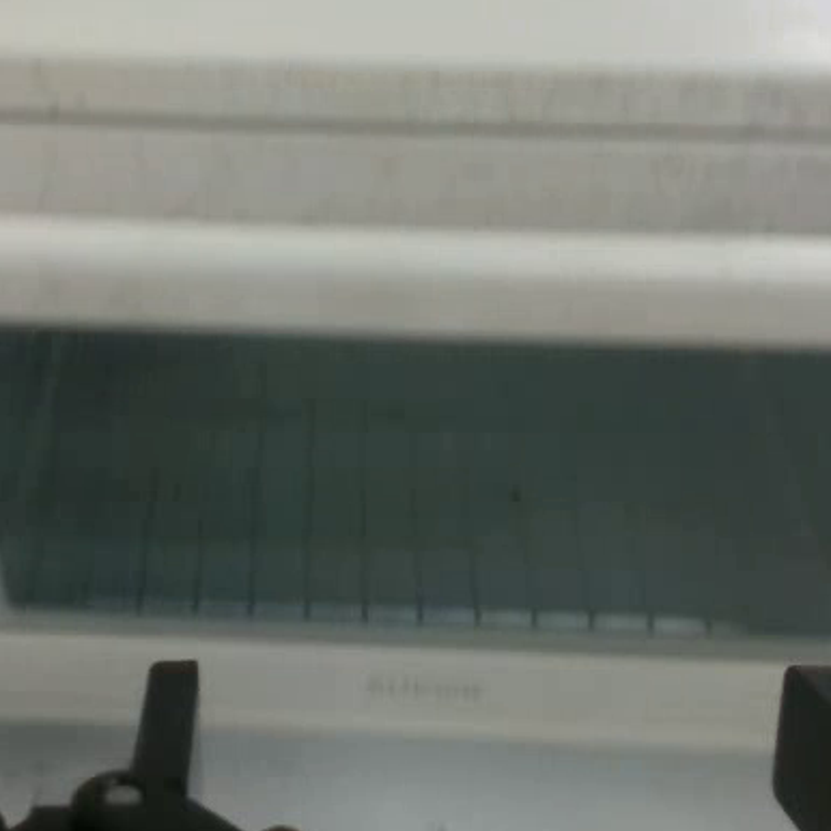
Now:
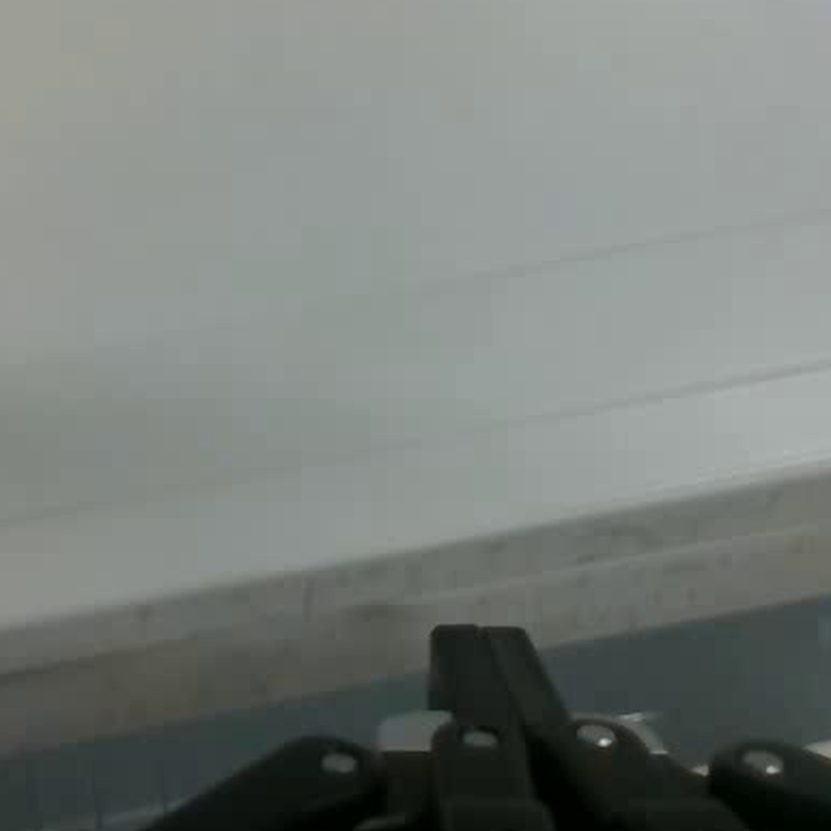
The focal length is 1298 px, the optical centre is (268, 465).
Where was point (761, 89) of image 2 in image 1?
out of view
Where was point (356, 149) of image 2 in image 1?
out of view
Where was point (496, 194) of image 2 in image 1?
out of view
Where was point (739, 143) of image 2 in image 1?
out of view
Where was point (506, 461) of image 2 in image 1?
[685, 50]
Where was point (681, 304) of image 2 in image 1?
out of view
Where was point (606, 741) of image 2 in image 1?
on the gripper
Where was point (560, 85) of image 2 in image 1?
out of view
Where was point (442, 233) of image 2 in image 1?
out of view
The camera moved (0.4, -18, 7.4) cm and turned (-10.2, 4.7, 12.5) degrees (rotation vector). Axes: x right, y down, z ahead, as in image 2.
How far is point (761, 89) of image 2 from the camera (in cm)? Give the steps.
In image 1: out of view, so can't triangulate
Depth by eye: about 28.5 cm
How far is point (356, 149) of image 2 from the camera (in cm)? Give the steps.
In image 1: out of view, so can't triangulate
Depth by eye: about 28.5 cm
